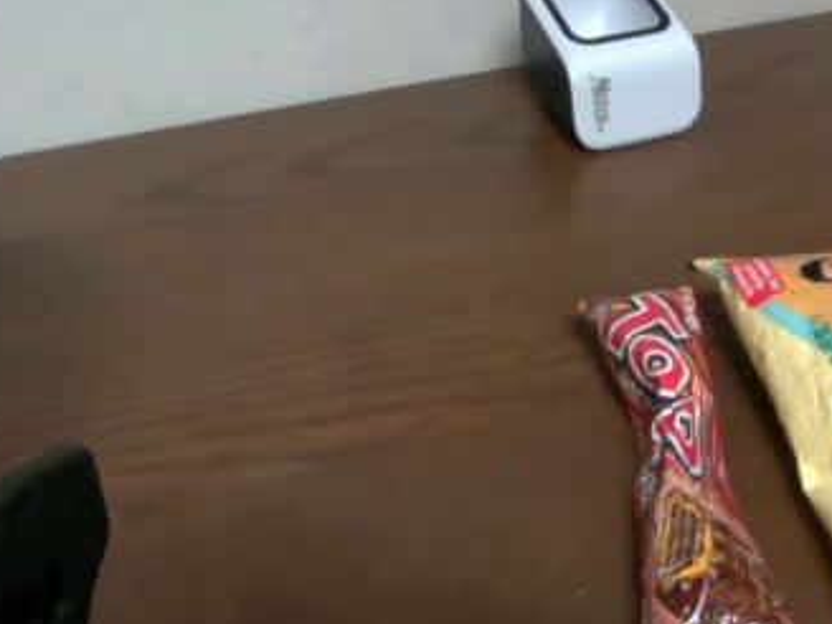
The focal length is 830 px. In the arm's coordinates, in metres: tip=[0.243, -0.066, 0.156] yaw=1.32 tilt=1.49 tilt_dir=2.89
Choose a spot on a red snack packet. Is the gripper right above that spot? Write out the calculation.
Red snack packet: pixel (719, 617)
Where the gripper would land: below the image
Error right in the image ≈ 0.057 m
Error up in the image ≈ 0.076 m
Image right, in the arm's axes = (cos(yaw), sin(yaw)) = (cos(1.32), sin(1.32)) = (0.248, 0.969)
Image up, in the arm's axes = (-sin(yaw), cos(yaw)) = (-0.969, 0.248)
Move = error right × image right + error up × image up = 0.057 × (0.248, 0.969) + 0.076 × (-0.969, 0.248) = (-0.060, 0.074) m
Target = tip + move = (0.243, -0.066) + (-0.060, 0.074) = (0.183, 0.008) m
Length of the move = √((-0.060)² + 0.074²) = 0.095 m
Lined up (within 0.02 m)? 0.095 ≥ 0.02, so no
